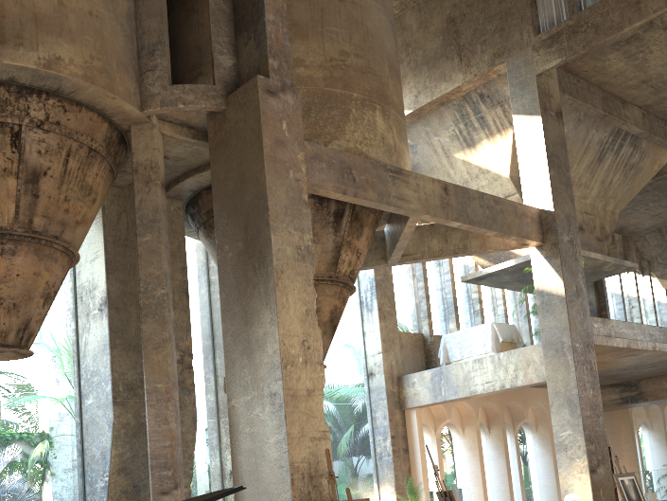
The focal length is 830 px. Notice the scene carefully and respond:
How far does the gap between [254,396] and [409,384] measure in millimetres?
8493

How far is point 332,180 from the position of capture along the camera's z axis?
11.7m

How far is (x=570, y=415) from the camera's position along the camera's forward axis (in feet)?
45.7

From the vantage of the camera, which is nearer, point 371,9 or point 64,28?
point 64,28

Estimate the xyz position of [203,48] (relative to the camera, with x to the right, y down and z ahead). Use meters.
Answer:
(-1.87, -2.88, 12.72)

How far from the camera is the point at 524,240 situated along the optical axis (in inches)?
573

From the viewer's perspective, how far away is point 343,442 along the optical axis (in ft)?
187

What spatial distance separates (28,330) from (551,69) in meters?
10.2

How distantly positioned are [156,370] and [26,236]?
2.12 m

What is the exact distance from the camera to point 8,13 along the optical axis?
931 cm

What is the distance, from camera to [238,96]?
33.8 feet

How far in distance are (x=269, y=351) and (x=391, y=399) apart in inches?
338

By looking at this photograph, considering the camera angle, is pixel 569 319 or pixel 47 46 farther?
pixel 569 319

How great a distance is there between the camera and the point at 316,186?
11.4 metres

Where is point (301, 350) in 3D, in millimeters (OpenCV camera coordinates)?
(-362, 1125, 9300)

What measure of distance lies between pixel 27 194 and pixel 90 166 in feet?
2.97

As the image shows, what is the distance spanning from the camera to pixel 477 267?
2043cm

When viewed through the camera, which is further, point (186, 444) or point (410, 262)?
point (410, 262)

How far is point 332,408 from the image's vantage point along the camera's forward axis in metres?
59.2

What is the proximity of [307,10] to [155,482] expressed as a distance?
714cm

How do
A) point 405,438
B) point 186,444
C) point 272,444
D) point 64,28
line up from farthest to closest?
point 405,438
point 186,444
point 64,28
point 272,444

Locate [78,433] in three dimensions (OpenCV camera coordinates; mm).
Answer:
(-11657, 8331, 37613)

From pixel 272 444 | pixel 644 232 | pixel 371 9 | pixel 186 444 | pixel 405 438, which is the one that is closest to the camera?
pixel 272 444
